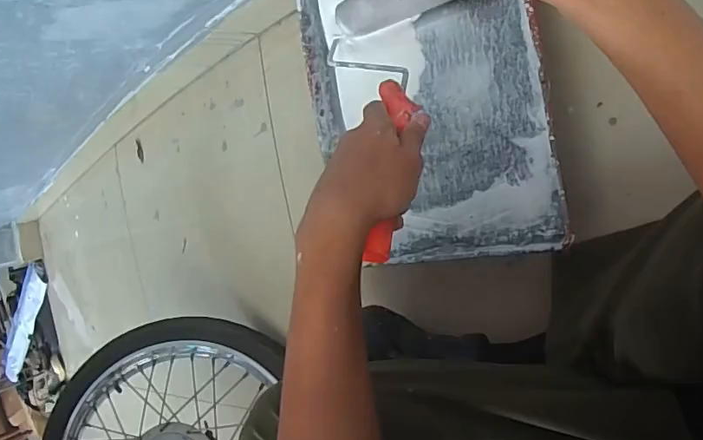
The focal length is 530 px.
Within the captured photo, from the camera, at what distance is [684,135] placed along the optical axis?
0.611 feet

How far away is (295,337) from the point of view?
1.185 feet

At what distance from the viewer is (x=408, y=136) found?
0.431m

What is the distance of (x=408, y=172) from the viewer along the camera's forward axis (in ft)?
1.309

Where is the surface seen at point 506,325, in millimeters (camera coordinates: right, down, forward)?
(170, 118, 566)

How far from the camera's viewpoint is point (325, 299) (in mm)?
355

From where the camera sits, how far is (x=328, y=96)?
62.1cm

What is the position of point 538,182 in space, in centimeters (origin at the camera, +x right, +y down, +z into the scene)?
(17.3, -3.6, 47.6)

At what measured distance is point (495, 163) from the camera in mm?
508

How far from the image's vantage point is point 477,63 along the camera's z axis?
51.5 cm

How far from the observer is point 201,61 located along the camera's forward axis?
0.854 metres

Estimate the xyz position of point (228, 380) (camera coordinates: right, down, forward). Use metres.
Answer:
(-0.208, 0.247, 0.814)

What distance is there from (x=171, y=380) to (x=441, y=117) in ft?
1.960
